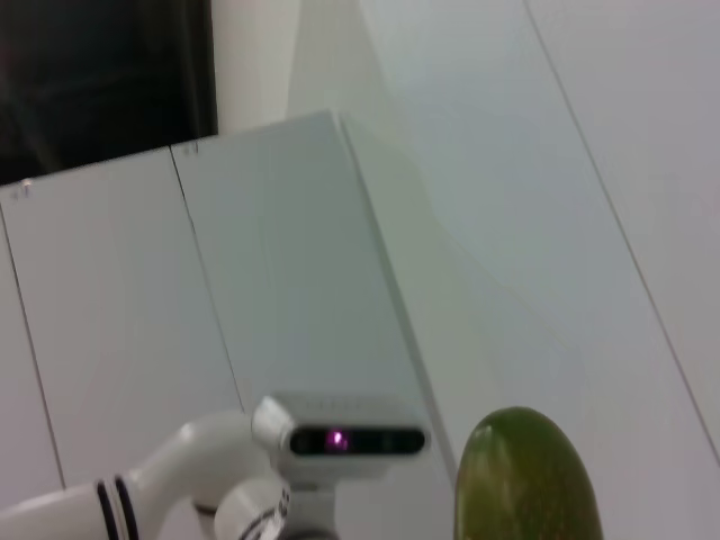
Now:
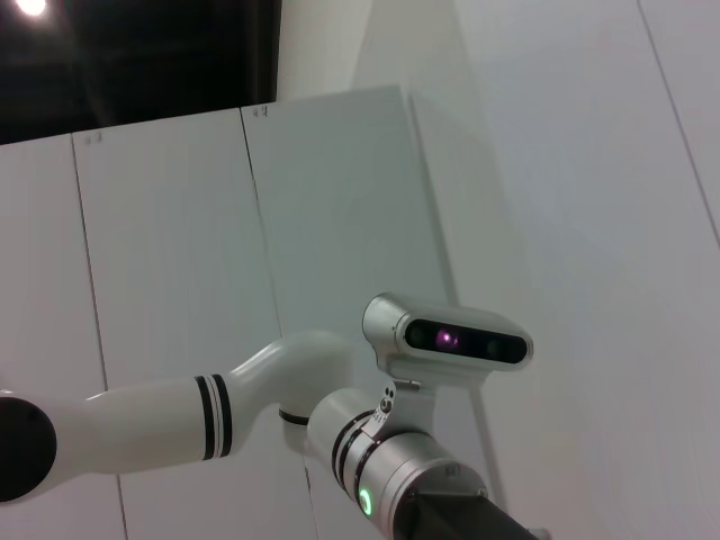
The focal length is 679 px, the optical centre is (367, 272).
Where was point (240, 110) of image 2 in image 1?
[170, 150]
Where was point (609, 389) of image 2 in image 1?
[557, 414]
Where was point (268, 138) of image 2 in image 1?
[202, 177]
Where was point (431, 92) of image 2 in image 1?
[362, 119]
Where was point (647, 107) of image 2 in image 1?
[561, 139]
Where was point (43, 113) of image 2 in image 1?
out of view
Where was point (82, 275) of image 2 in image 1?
[21, 337]
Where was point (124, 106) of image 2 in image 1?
[63, 142]
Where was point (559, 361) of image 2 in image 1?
[509, 385]
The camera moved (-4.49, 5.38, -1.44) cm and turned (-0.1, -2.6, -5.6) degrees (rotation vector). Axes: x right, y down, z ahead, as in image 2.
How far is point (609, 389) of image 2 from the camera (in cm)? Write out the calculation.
Same point in image 1: (557, 414)
Lens distortion: small
Corrected for the turn = (557, 414) rotated by (0.1, 2.6, 5.6) degrees = (576, 434)
Disparity in y = 434 − 389 = 45 px
Pixels from centre = 434 − 272 = 162 px
Depth = (focal length × move down − pixels from centre × move ahead) / disparity = (679 × 5.38 − 162 × (-1.44)) / 45 = (3653.02 − (-233.28)) / 45 = 3886.3 / 45 = 86.4 cm
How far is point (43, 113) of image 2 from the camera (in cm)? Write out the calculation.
Same point in image 1: out of view, so can't triangulate
Depth by eye ≈ 358.4 cm
